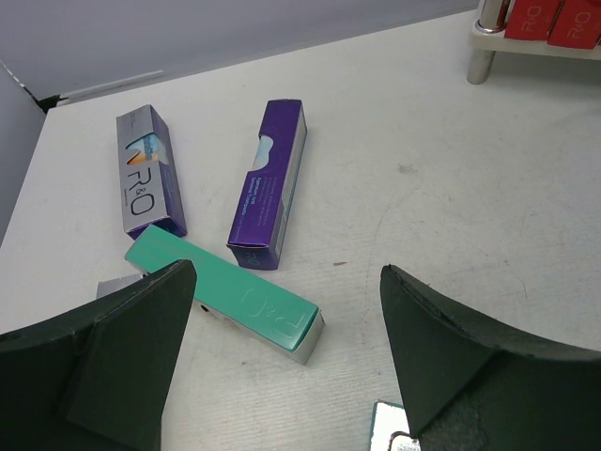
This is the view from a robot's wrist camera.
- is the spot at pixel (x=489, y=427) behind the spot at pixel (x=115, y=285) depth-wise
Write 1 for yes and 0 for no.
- 0
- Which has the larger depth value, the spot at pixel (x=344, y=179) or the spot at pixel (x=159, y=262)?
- The spot at pixel (x=344, y=179) sits farther back.
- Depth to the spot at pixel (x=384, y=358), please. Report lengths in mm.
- 299 mm or so.
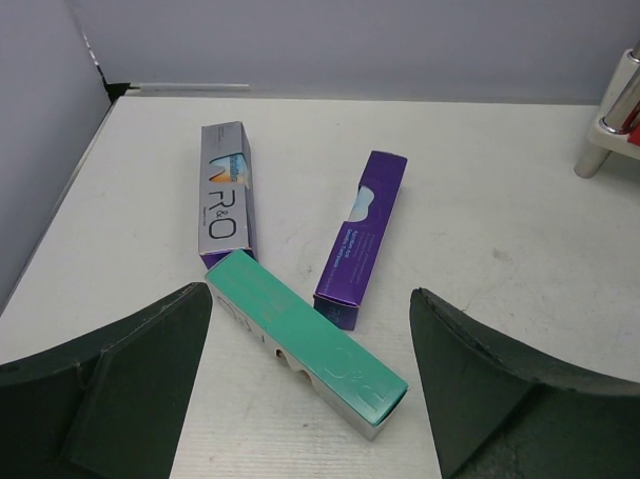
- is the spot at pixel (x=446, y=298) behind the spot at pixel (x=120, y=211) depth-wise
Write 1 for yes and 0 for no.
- 0
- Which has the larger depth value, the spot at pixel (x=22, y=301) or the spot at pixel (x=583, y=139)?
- The spot at pixel (x=583, y=139) sits farther back.
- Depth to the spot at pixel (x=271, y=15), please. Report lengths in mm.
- 534 mm or so.
